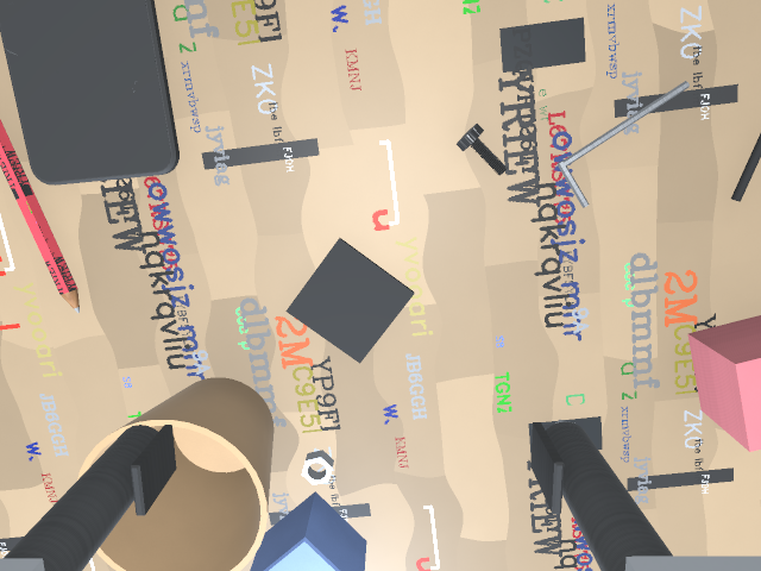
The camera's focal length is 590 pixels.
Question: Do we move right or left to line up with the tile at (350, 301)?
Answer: Left

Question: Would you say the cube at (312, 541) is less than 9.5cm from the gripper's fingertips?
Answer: Nope

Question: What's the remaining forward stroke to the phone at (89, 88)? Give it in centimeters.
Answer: 16.9cm

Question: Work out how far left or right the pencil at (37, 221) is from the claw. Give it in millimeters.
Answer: 173mm left

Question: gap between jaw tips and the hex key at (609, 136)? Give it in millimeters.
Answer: 224mm

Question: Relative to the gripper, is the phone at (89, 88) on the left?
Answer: Yep

